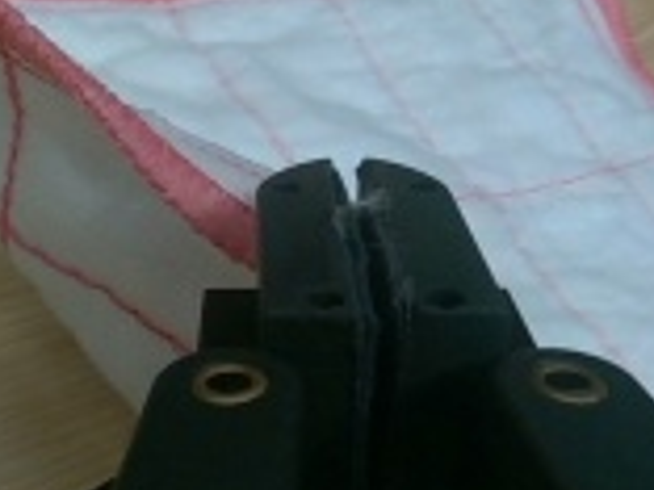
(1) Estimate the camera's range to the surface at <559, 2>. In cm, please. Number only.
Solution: 28.6
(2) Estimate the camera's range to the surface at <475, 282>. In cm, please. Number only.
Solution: 8.6
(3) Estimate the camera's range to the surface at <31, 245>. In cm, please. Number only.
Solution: 15.8
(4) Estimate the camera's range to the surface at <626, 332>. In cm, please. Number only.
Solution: 21.7
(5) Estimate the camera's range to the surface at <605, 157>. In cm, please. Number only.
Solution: 25.1
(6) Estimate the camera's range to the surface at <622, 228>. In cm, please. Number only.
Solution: 23.7
